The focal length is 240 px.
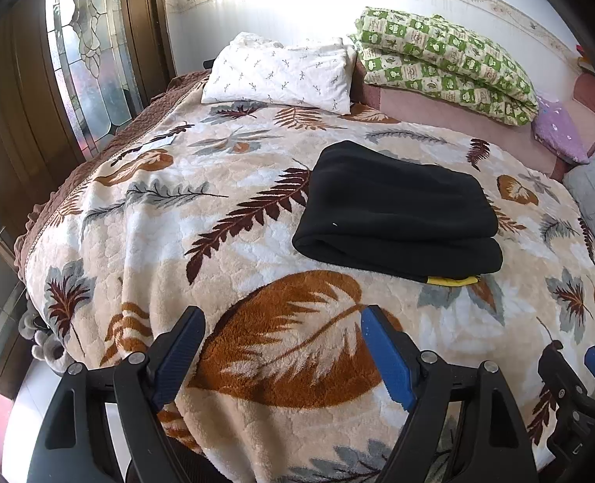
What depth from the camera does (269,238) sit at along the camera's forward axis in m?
0.230

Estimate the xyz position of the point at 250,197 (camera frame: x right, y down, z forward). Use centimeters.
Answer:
(-5.4, -5.1, 27.3)

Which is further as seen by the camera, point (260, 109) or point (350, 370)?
point (260, 109)

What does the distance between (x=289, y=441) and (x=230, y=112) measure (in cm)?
64.4

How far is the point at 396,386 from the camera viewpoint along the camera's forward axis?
6.9 cm

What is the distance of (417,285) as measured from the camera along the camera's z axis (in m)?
0.196

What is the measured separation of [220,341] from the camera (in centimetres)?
15.5

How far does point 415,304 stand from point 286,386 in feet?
0.404

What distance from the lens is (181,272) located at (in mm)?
193

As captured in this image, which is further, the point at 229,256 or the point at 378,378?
the point at 229,256

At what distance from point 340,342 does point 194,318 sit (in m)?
0.107

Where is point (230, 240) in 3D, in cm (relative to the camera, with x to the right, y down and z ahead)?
(-6.5, -0.1, 22.4)

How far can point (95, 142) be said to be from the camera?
641 mm

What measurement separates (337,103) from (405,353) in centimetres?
54.7

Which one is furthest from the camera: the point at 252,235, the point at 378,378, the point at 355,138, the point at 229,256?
the point at 355,138

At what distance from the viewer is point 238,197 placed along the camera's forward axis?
0.272 m

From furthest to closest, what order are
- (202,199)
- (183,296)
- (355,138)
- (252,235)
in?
(355,138) > (202,199) > (252,235) > (183,296)

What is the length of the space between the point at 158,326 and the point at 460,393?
190mm

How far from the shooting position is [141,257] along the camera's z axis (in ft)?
0.651

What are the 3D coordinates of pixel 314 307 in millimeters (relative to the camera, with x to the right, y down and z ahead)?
(13, 51, 179)

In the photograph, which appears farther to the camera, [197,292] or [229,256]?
[229,256]

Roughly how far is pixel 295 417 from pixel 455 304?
166mm

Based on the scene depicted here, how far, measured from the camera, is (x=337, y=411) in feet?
0.418
